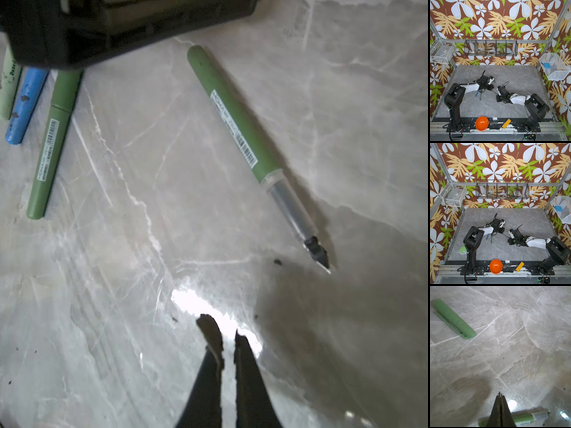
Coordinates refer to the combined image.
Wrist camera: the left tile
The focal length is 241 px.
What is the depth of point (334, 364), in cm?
10.1
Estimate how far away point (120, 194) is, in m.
0.16
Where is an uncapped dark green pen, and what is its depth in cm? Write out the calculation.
Pixel: (232, 122)
Edge pixels: (196, 45), (327, 271)
Apparent size = sqrt((327 - 196)**2 + (271 - 45)**2) = 261 px
Real size ~ 12.9 cm
Distance = focal length * real size / apparent size = 241 * 12.9 / 261 = 11.9 cm
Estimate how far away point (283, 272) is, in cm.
11.1
